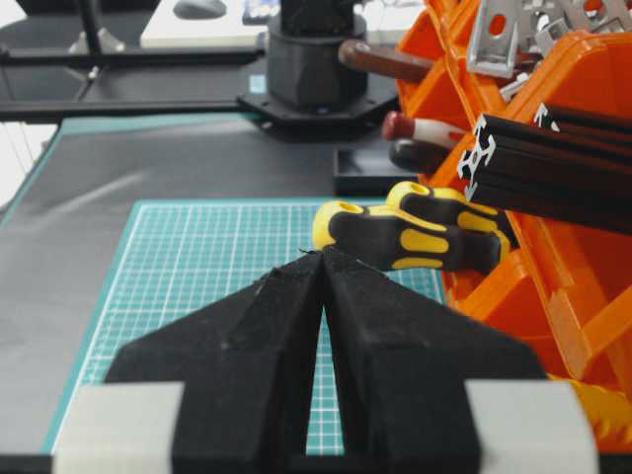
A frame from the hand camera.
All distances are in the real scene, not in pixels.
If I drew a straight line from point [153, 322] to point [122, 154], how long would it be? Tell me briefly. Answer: Estimated: 257 millimeters.
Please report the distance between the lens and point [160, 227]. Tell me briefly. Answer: Looks like 591 millimeters.
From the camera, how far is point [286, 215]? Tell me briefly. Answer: That's 599 millimeters.
